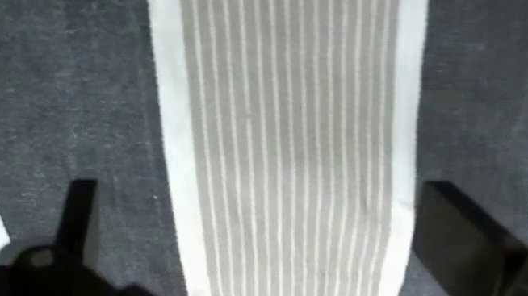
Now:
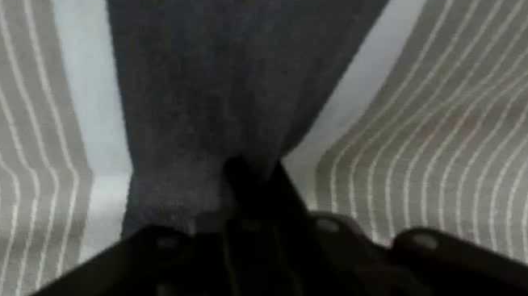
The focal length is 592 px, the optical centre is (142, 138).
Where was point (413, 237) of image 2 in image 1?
on the gripper
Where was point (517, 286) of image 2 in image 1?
on the gripper
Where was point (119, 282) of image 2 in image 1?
on the gripper
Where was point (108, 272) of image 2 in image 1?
on the gripper
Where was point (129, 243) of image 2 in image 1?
on the gripper
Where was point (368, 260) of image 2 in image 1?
on the gripper
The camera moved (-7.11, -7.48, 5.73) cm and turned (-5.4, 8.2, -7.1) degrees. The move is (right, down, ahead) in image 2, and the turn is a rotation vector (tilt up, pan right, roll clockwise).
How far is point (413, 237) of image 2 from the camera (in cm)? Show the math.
Match in image 1: it moves with the camera, so can't triangulate
Estimated depth ≈ 12.1 cm
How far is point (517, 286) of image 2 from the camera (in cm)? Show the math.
Match in image 1: it moves with the camera, so can't triangulate
Estimated depth ≈ 10.5 cm
